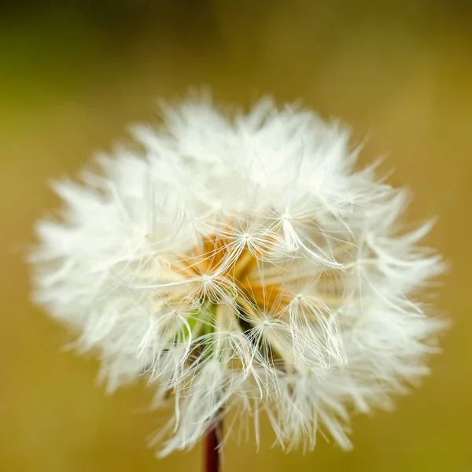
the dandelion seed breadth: 1.5 in.
